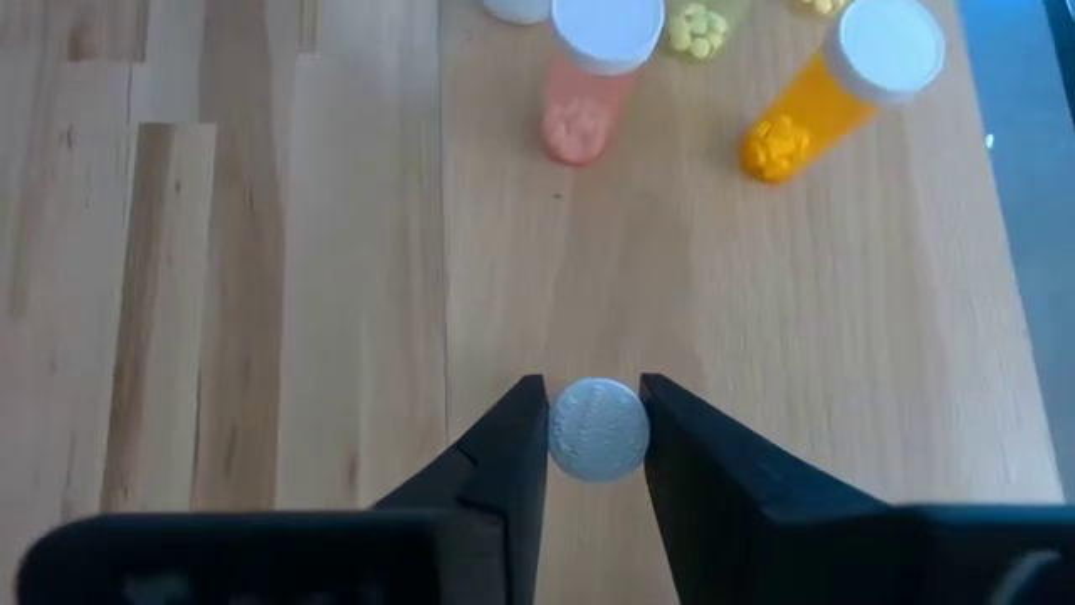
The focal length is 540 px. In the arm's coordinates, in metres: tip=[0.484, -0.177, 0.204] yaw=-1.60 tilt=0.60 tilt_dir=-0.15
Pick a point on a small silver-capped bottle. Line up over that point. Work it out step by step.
Small silver-capped bottle: at (600, 431)
Going straight down, the gripper lands at: (600, 395)
Gap right in the image ≈ -0.003 m
Gap up in the image ≈ -0.007 m
Image right, in the arm's axes = (cos(yaw), sin(yaw)) = (cos(-1.60), sin(-1.60)) = (-0.029, -1.000)
Image up, in the arm's axes = (-sin(yaw), cos(yaw)) = (1.000, -0.029)
Move = gap right × image right + gap up × image up = -0.003 × (-0.029, -1.000) + (-0.007) × (1.000, -0.029) = (-0.007, 0.003) m
Target = tip + move = (0.484, -0.177) + (-0.007, 0.003) = (0.477, -0.174) m
Distance to move = √((-0.007)² + 0.003²) = 0.008 m
Already lined up (within 0.02 m)? 0.008 < 0.02, so yes
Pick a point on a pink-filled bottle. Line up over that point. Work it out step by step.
Pink-filled bottle: at (592, 76)
Going straight down, the gripper lands at: (600, 395)
Gap right in the image ≈ 0.000 m
Gap up in the image ≈ 0.077 m
Image right, in the arm's axes = (cos(yaw), sin(yaw)) = (cos(-1.60), sin(-1.60)) = (-0.029, -1.000)
Image up, in the arm's axes = (-sin(yaw), cos(yaw)) = (1.000, -0.029)
Move = gap right × image right + gap up × image up = 0.000 × (-0.029, -1.000) + 0.077 × (1.000, -0.029) = (0.077, -0.002) m
Target = tip + move = (0.484, -0.177) + (0.077, -0.002) = (0.561, -0.179) m
Distance to move = √(0.077² + (-0.002)²) = 0.077 m
Already lined up (within 0.02 m)? 0.077 ≥ 0.02, so no
